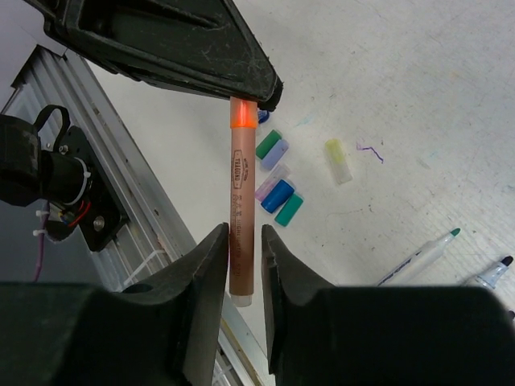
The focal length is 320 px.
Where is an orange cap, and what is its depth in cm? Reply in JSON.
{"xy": [244, 110], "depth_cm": 13.7}
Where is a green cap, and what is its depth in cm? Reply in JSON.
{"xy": [292, 205], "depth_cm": 28.7}
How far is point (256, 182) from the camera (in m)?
0.317
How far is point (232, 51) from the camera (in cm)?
12.8
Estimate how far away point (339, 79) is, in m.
0.296
